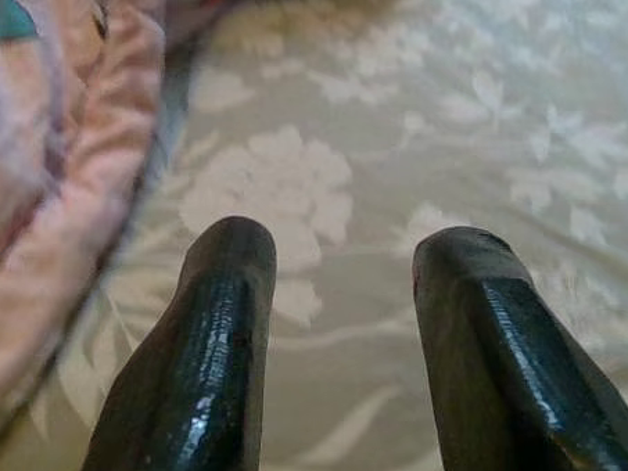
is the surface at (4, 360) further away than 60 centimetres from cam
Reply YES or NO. NO
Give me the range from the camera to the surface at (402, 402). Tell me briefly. The surface at (402, 402) sits 26.1 centimetres from the camera.
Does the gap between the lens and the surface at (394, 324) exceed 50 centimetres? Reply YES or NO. NO
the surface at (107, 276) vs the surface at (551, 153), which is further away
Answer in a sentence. In this photo, of the surface at (107, 276) and the surface at (551, 153), the more distant one is the surface at (551, 153).
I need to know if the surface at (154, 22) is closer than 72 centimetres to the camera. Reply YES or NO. YES
